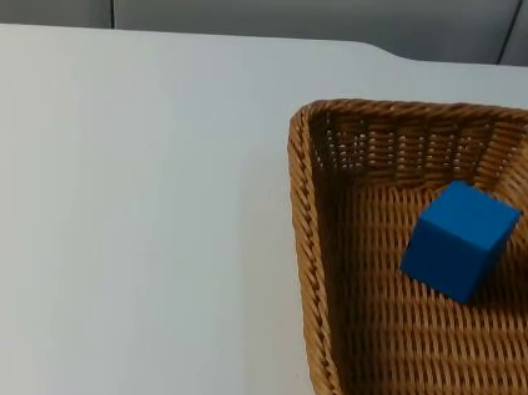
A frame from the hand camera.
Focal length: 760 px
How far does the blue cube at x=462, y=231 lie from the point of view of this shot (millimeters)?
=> roughly 491mm
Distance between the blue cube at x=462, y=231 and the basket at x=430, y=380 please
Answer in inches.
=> roughly 3.9in
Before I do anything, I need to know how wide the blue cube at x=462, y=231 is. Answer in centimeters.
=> roughly 5.5cm
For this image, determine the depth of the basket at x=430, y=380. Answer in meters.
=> roughly 0.477m
